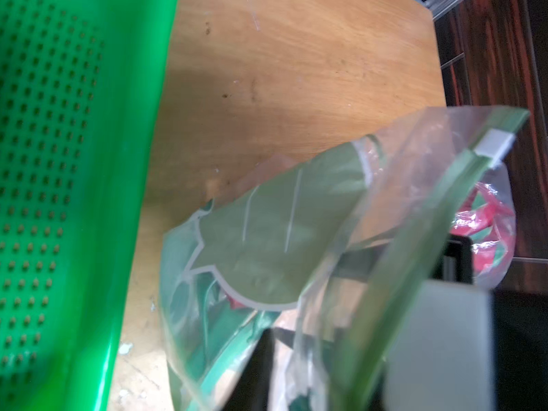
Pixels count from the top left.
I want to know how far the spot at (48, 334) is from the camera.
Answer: Roughly 18.4 centimeters
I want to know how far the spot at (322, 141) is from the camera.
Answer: Roughly 32.0 centimeters
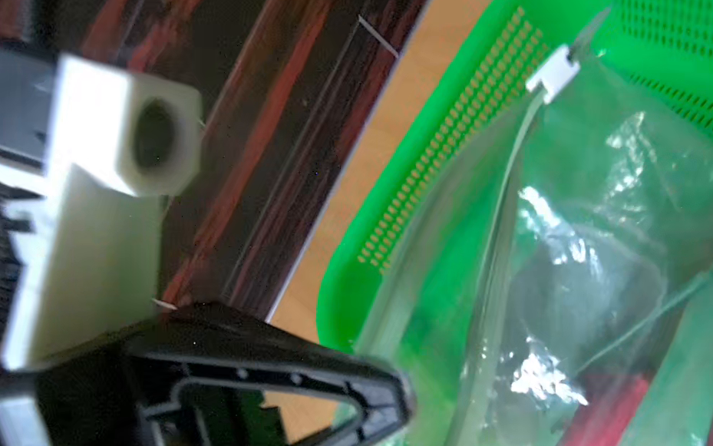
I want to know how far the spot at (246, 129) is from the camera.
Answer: Roughly 75.6 centimeters
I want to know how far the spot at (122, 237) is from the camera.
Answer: Roughly 17.6 centimeters
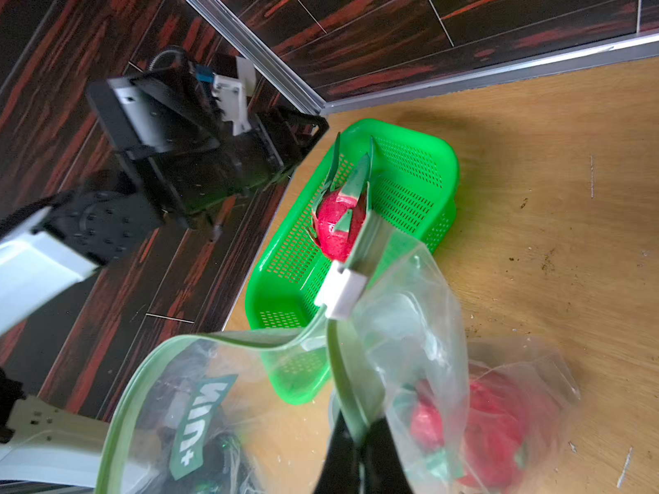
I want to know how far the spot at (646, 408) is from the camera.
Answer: Roughly 20.6 centimeters
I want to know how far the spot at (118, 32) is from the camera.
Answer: Roughly 57.0 centimeters
